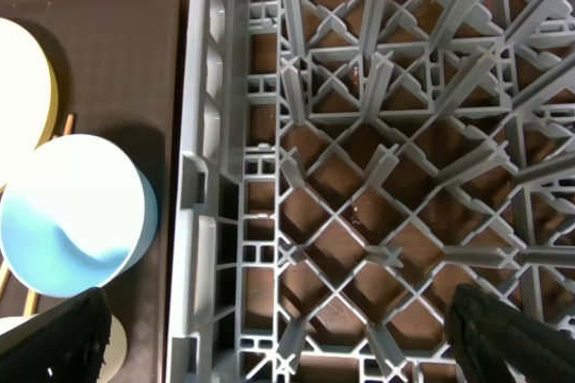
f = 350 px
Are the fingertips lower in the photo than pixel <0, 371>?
No.
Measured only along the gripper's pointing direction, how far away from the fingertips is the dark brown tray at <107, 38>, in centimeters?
Still 28.2 cm.
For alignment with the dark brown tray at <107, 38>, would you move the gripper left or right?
left
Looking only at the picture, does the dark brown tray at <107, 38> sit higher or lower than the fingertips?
The dark brown tray at <107, 38> is higher in the picture.
